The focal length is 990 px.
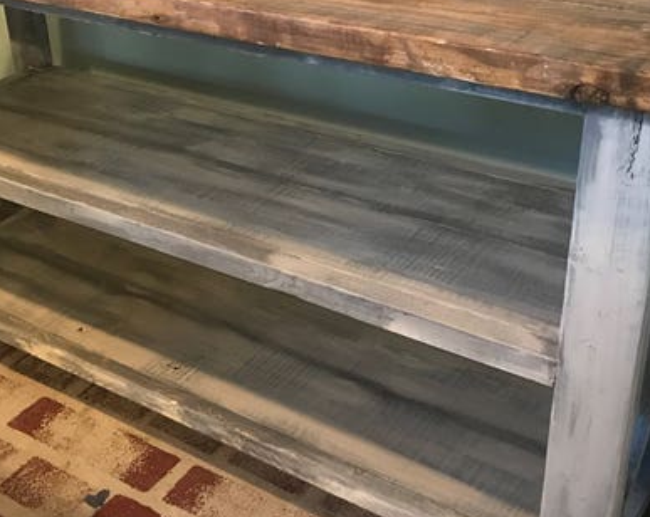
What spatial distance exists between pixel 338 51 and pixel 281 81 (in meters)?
0.94

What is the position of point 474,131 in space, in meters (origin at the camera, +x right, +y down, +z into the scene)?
(0.28, -0.24, 1.92)

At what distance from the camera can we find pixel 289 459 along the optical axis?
1.69 meters

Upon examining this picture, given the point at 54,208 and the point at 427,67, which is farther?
the point at 54,208

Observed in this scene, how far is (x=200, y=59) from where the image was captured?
7.32 ft

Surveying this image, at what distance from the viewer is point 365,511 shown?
5.93 ft

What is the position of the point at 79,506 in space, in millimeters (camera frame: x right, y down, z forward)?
(-453, 458, 1807)

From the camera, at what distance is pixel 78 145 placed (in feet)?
6.29

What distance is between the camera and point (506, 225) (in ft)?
5.31

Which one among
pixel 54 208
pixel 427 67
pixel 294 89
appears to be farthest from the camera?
pixel 294 89

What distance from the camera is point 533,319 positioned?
54.3 inches

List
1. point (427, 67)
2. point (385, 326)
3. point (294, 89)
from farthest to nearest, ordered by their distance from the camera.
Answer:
point (294, 89)
point (385, 326)
point (427, 67)

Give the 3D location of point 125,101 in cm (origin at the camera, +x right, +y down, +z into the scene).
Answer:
(-44, -34, 212)

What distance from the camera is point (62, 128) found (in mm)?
1995

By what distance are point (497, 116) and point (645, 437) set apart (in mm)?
636

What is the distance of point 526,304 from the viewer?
4.64 ft

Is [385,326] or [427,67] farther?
[385,326]

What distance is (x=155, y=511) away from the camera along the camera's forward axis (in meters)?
1.80

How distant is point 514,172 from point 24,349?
41.1 inches

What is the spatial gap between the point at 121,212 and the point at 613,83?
0.90 meters

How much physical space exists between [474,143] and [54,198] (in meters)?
0.80

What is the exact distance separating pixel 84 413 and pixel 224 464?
34 centimetres

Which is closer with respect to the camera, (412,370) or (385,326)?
(385,326)
